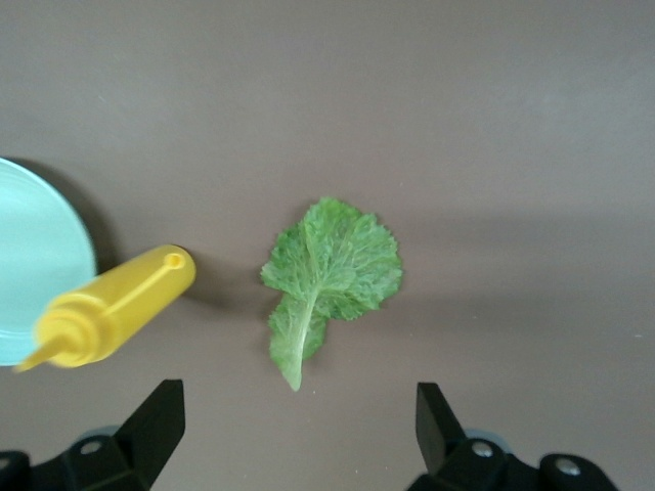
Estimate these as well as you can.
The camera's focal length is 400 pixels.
Of the two objects the mint-green plate at (x=46, y=248) and the leaf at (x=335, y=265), the farther one from the fingertips is the mint-green plate.
On the horizontal axis of the image, the yellow mustard bottle is positioned relative to the gripper on the left.
Pushing the mint-green plate at (x=46, y=248) to the yellow mustard bottle moves it, in depth from the camera, closer
